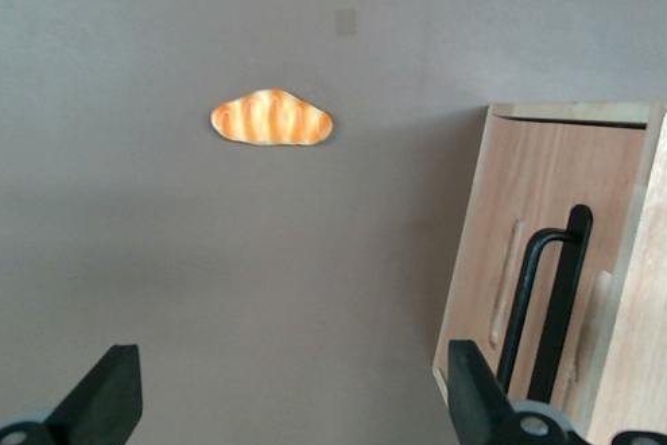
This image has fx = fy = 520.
The distance from the gripper fingertips to the handle @ (561, 305) is what? Roughly is fine.
28 centimetres.
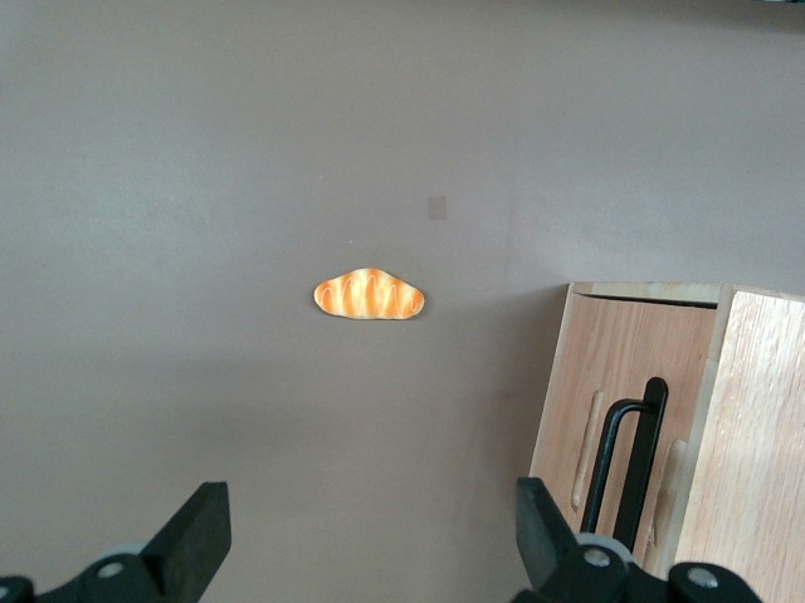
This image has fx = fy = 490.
The distance from the gripper fingertips to the top drawer @ (623, 402) is what? Roughly is fine.
28 centimetres.
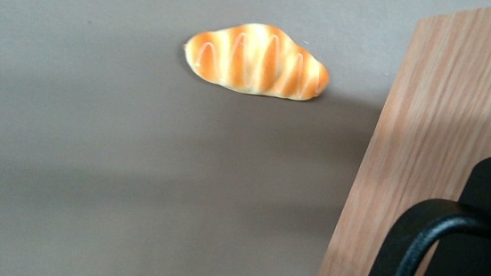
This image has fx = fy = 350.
The distance from the gripper fingertips to the croissant is what? Roughly is fine.
19 centimetres.
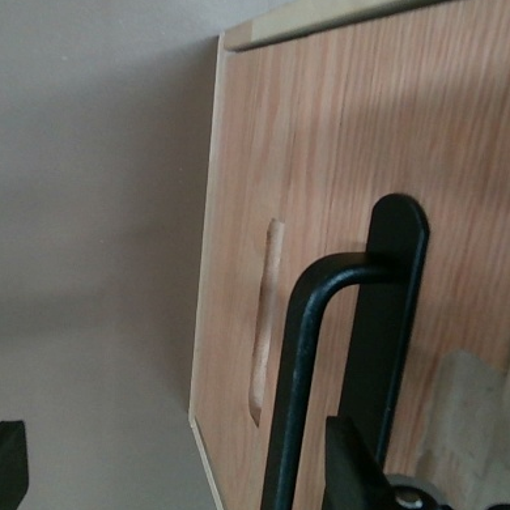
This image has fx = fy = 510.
The distance from the gripper fingertips to the long black handle is what? Roughly is fine.
4 centimetres.
